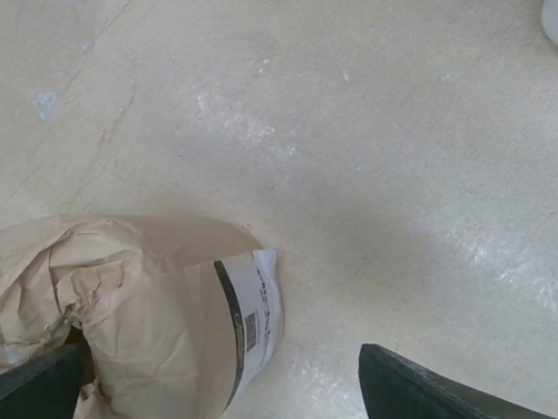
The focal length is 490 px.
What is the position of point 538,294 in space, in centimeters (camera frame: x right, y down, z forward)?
(11.6, 3.9, 23.0)

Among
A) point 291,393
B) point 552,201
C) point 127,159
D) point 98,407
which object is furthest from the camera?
point 127,159

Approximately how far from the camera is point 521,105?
0.23 metres

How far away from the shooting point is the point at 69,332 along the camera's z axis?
0.14m

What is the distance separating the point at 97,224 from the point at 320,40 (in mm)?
155

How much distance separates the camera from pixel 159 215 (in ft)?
0.88

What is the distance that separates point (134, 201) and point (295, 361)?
0.13 metres

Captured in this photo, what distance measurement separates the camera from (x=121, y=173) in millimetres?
273

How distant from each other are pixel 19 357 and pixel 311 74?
186 millimetres

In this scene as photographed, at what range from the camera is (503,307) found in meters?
0.23

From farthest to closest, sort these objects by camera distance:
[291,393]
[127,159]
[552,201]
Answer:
[127,159], [291,393], [552,201]

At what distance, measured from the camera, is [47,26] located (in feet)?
0.93

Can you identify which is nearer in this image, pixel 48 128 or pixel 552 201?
pixel 552 201

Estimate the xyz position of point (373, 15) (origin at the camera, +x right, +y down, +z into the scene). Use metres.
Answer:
(0.045, -0.095, 0.246)

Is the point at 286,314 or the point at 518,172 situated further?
the point at 286,314

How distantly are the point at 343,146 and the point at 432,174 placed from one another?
0.04 metres

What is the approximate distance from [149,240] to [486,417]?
0.11 meters

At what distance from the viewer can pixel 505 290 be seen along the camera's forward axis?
232 mm

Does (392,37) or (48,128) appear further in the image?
(48,128)

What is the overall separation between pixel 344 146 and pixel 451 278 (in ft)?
0.27

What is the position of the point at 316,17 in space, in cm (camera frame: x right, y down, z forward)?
(1.8, -9.7, 25.2)

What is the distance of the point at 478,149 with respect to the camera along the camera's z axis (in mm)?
236

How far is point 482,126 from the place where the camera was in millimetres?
236
